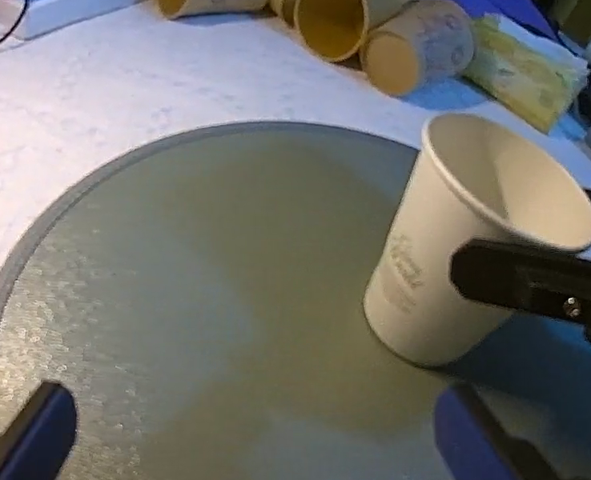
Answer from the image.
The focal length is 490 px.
Input: So how far away from us is pixel [188, 118] in this picture in centimetres? Round it. Spell it out.
Output: twenty-eight centimetres
Input: Distance of pixel [472, 41] relative to pixel [38, 471] in centimetres? Round it. Spell it out.
Output: forty centimetres
Input: Work out how far pixel [472, 41] is from the camera's viewpoint. In centimetres, please. Round it. Spell it out.
Output: thirty-six centimetres
Input: How far does the camera sit from pixel [38, 471] in centimetres? Round it. Spell it out.
Output: eight centimetres
Input: Estimate depth: pixel [203, 19]. In centimetres, please. Round it. Spell it out.
Output: thirty-nine centimetres
